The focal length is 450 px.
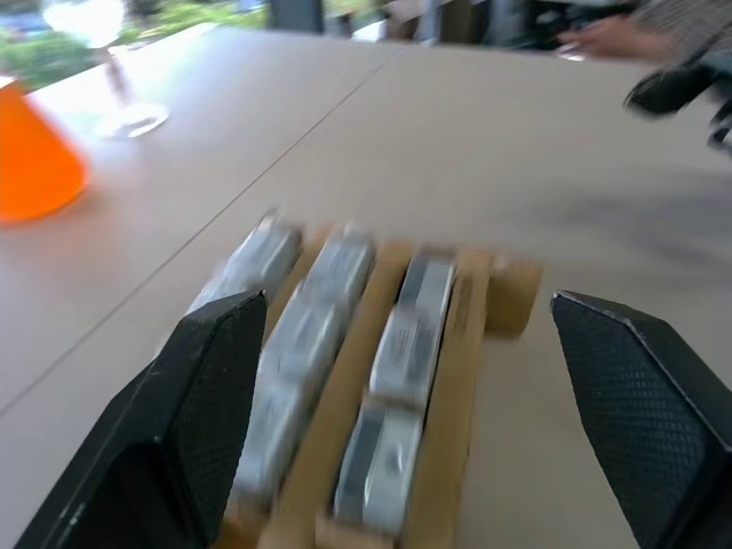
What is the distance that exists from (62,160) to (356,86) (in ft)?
0.958

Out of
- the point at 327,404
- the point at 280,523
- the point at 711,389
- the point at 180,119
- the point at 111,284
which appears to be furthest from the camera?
the point at 180,119

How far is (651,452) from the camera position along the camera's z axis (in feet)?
0.219

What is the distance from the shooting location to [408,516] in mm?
142

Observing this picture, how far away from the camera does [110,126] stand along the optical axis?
1.452 ft

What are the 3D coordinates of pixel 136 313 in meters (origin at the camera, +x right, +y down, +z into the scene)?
(-0.132, 0.021, 0.259)

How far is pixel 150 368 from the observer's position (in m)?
0.065

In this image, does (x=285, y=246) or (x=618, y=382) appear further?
(x=285, y=246)

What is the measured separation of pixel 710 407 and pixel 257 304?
0.255ft

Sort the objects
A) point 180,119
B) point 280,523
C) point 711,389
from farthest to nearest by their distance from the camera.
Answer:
point 180,119, point 280,523, point 711,389

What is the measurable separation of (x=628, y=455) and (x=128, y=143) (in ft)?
1.526

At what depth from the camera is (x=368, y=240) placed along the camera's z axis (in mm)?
234

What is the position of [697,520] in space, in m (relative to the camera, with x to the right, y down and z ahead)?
(0.044, 0.033, 0.060)

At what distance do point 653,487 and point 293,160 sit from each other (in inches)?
14.13

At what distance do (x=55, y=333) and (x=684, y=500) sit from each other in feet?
0.939

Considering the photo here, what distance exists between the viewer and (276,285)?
0.218 metres

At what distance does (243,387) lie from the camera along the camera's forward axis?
8.4 cm

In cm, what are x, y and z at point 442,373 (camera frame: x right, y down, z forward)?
(3.0, 3.9, 18.2)

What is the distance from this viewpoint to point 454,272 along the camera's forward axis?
0.724ft

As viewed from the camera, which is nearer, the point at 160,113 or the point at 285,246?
the point at 285,246

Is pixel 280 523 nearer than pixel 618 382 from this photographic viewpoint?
No

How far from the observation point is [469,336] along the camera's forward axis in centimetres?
19.5

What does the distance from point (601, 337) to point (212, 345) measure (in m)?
0.068
